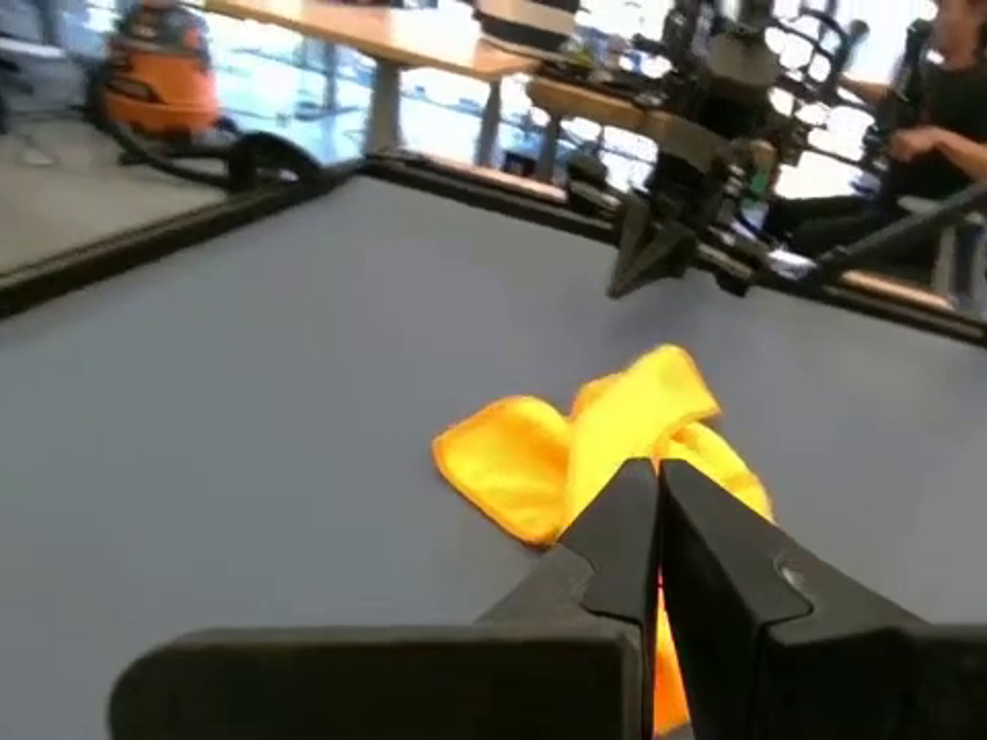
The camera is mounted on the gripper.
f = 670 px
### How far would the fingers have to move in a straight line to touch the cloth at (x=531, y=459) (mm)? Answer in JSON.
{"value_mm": 252}

